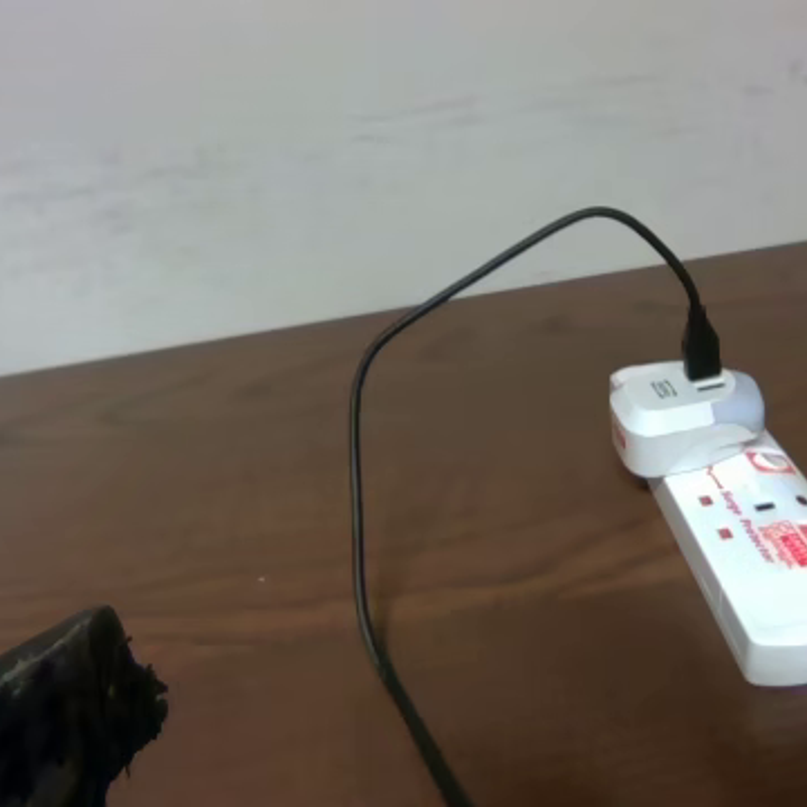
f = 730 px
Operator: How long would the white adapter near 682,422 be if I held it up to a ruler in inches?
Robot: 2.7
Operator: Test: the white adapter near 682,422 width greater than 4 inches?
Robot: No.
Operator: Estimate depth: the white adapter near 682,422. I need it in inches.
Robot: 13.0
